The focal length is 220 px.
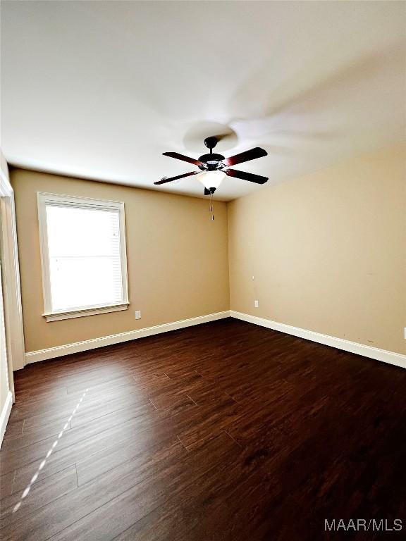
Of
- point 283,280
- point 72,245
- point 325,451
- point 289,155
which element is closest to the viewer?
point 325,451

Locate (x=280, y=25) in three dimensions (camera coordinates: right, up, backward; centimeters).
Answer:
(39, 124, -113)

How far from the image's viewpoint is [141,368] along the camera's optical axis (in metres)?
2.70

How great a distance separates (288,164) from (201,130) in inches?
55.4

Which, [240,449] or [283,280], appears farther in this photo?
[283,280]

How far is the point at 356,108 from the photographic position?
1.78 m

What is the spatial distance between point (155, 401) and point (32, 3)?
8.68 ft

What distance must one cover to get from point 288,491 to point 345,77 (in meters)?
2.55

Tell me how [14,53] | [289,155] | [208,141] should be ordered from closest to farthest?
[14,53]
[208,141]
[289,155]

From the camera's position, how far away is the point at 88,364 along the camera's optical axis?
282 cm

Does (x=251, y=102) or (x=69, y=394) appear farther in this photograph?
(x=69, y=394)

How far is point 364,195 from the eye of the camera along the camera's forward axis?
2.71 metres

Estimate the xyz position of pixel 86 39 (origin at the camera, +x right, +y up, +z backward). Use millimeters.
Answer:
(-611, 1214, -1175)

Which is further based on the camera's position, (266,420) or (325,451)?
(266,420)

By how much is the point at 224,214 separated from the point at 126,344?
3037 mm

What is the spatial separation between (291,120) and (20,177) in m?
3.12

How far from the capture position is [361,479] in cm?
129

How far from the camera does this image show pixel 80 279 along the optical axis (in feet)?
10.5

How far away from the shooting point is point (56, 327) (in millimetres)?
3021

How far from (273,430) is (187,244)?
3092mm

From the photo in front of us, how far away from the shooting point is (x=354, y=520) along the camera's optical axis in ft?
3.59

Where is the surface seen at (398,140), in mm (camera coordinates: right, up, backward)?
(2054, 1366, -2354)

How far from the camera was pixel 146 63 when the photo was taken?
1.32 metres
